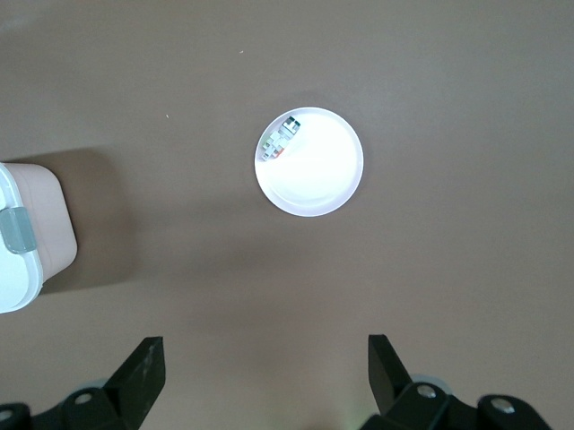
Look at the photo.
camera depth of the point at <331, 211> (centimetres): 61.9
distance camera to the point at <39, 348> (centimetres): 69.2
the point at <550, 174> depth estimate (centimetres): 59.3
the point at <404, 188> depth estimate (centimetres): 60.7
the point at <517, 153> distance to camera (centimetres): 58.8
